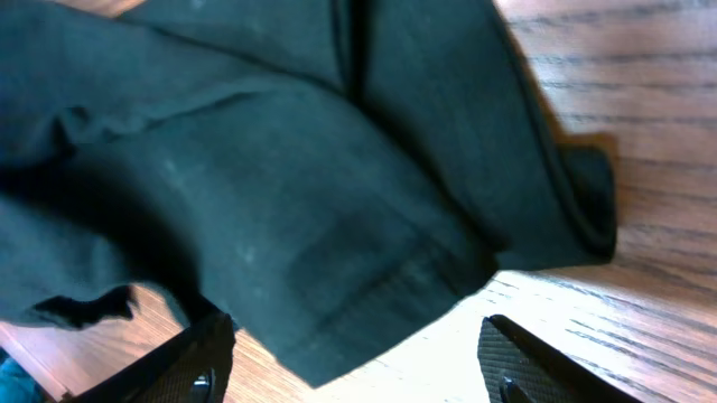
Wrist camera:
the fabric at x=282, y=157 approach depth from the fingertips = 52 mm.
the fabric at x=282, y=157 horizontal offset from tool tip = Left: 26 mm.
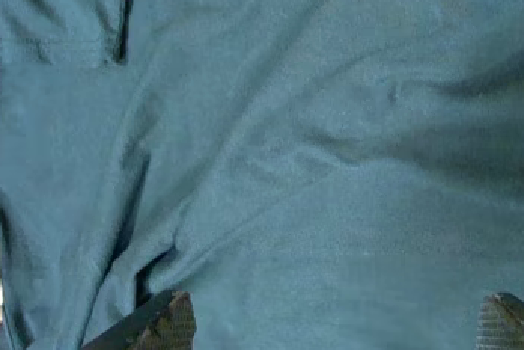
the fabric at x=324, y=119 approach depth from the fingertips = 193 mm.
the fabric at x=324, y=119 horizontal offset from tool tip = Left: 7 mm.
